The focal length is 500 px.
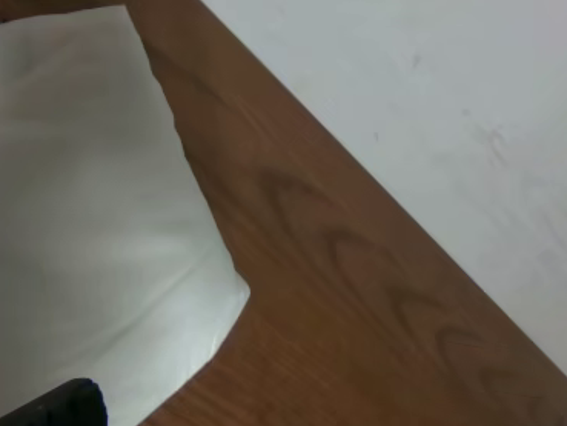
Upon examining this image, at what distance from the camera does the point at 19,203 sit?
20.8cm

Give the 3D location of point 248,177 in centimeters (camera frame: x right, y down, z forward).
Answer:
(-3.0, -3.2, 45.6)

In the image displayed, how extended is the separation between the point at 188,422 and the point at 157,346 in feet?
0.531

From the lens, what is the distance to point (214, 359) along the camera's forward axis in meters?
0.399

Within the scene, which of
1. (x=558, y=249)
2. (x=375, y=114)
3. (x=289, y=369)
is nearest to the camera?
(x=289, y=369)

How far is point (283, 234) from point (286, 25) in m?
0.188

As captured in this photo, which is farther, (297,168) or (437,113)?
(297,168)

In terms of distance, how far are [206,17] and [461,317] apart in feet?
1.493

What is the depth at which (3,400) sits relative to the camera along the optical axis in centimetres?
19.9

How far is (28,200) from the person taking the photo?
0.210 metres

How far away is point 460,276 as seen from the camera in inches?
24.88

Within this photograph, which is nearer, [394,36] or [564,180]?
[394,36]

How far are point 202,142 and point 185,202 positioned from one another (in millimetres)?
189

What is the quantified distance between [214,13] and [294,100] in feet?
0.359

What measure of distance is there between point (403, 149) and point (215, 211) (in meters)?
0.208

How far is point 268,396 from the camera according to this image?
420mm

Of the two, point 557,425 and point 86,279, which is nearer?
point 86,279

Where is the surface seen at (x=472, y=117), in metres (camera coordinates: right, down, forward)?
(0.174, -0.088, 0.444)

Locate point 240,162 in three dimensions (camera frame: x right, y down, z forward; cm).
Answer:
(-3.7, -4.5, 45.5)

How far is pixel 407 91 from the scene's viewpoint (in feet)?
1.478

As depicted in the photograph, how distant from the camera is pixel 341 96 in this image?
488 millimetres

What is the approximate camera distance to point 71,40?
0.767 ft

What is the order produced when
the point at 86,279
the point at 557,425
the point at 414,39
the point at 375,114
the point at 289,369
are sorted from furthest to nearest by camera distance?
the point at 557,425
the point at 375,114
the point at 289,369
the point at 414,39
the point at 86,279
